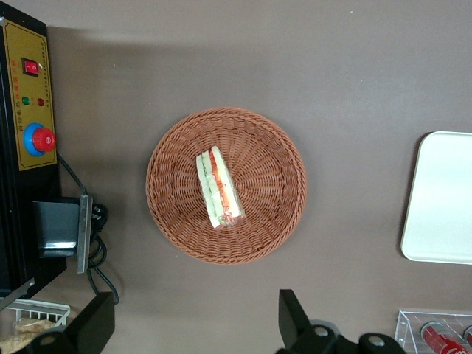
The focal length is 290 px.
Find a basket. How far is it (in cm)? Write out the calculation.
Pixel: (170, 185)
Endpoints: (145, 186), (306, 186)
Apparent size = 306 - 145 = 161 px
Physical size ≈ 29.2 cm
Depth = focal length × physical size / apparent size = 290 × 29.2 / 161 = 52.6 cm
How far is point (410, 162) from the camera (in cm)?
55.7
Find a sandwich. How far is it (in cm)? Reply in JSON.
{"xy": [217, 190], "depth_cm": 47.9}
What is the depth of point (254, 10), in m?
0.51
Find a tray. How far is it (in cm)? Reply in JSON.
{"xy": [442, 200], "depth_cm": 56.5}
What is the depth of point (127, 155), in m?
0.57
